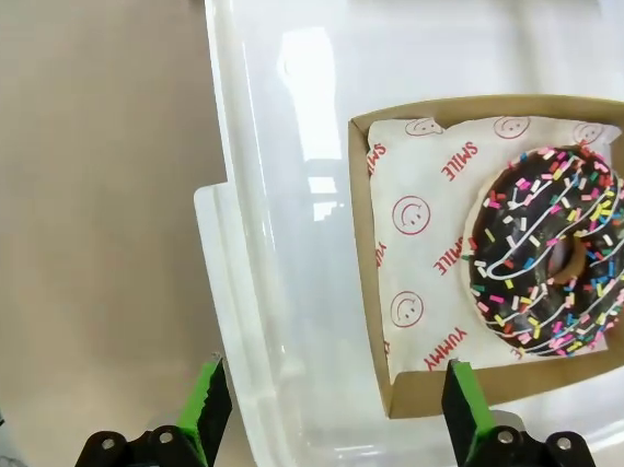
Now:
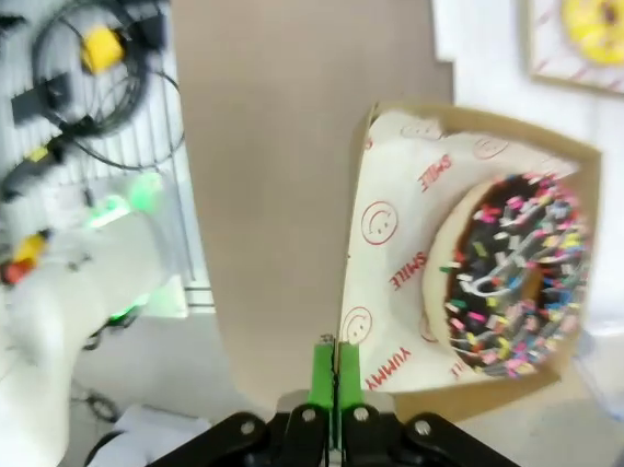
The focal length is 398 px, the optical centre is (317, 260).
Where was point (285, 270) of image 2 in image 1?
[52, 377]
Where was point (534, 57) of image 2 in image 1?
out of view
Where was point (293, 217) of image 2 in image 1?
[39, 297]
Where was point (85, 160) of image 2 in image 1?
out of view
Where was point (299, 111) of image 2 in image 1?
[22, 134]
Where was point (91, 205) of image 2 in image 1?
out of view
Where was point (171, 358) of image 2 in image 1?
hidden
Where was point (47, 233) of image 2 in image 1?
out of view
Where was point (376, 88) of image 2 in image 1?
[108, 69]
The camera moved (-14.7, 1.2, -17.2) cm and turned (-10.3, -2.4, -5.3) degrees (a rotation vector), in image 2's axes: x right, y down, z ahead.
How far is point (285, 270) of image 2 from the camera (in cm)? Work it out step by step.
Match in image 1: (52, 377)
Lens distortion: too large to triangulate
Estimated depth ≈ 41.6 cm
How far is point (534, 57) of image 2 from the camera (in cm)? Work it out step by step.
Match in image 1: out of view, so can't triangulate
Estimated depth ≈ 28.6 cm
